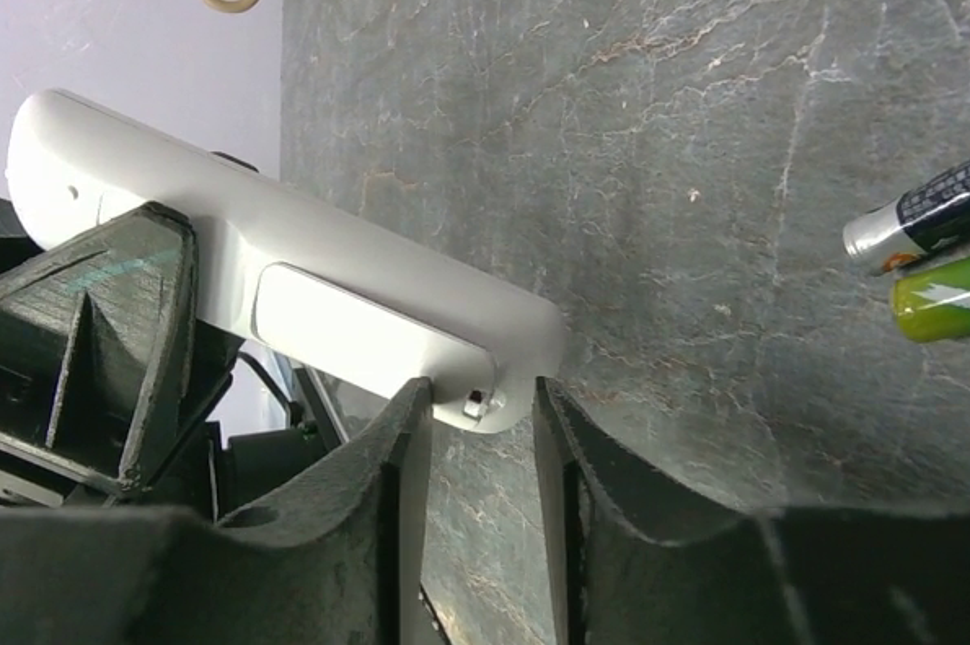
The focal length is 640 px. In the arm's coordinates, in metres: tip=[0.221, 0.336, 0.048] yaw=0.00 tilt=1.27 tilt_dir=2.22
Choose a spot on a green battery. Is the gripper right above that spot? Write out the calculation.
Green battery: pixel (961, 297)
Going straight down, the gripper lands at: (479, 391)
Gap right in the picture ≈ 0.087 m
Gap up in the picture ≈ 0.021 m
Picture right, in the arm's axes = (cos(yaw), sin(yaw)) = (cos(0.00), sin(0.00)) = (1.000, 0.000)
Picture up, in the arm's axes = (-sin(yaw), cos(yaw)) = (0.000, 1.000)
Move = gap right * picture right + gap up * picture up = 0.087 * (1.000, 0.000) + 0.021 * (0.000, 1.000) = (0.087, 0.021) m
Goal = tip + move = (0.221, 0.336) + (0.087, 0.021) = (0.308, 0.357) m
Distance to move = sqrt(0.087^2 + 0.021^2) = 0.089 m
Lined up (within 0.02 m)? 0.089 >= 0.02, so no
